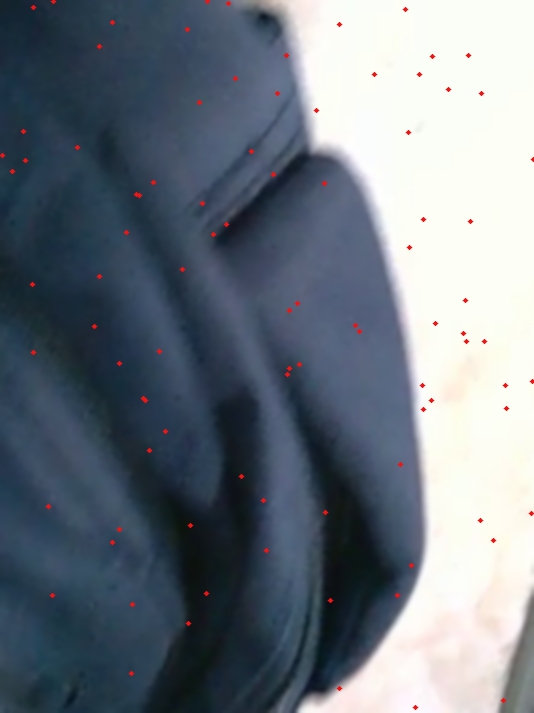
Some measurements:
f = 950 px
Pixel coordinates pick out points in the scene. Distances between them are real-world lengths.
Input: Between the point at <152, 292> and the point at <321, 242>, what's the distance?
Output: approx. 3.3 cm
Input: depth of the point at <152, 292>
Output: approx. 16.1 cm
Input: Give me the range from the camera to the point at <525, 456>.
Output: approx. 29.9 cm
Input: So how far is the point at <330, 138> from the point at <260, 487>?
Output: approx. 8.5 cm
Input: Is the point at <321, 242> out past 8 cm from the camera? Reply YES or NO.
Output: YES
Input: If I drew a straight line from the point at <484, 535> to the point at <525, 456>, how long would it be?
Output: approx. 3.7 cm
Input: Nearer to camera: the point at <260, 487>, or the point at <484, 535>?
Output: the point at <260, 487>
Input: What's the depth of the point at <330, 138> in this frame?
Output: approx. 21.7 cm
